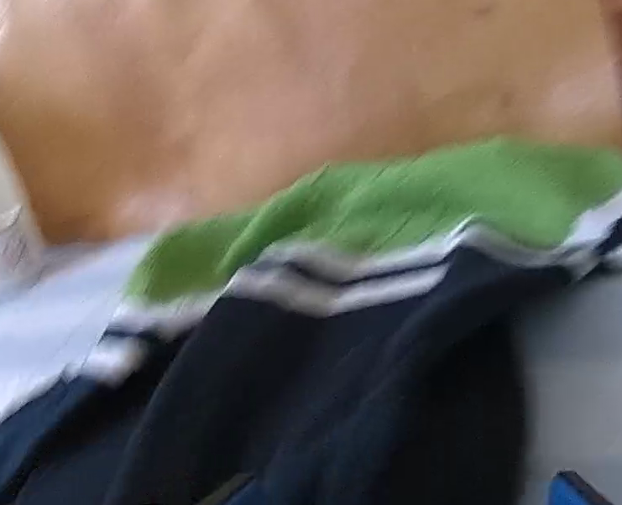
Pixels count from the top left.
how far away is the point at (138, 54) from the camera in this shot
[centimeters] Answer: Around 56.6 cm.
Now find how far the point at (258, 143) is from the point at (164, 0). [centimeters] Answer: Roughly 16.3 cm in a straight line.
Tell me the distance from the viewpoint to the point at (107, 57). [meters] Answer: The camera is 0.587 m from the point at (107, 57).
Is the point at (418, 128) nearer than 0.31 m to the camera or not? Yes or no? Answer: No.
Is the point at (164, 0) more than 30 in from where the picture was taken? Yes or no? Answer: No.
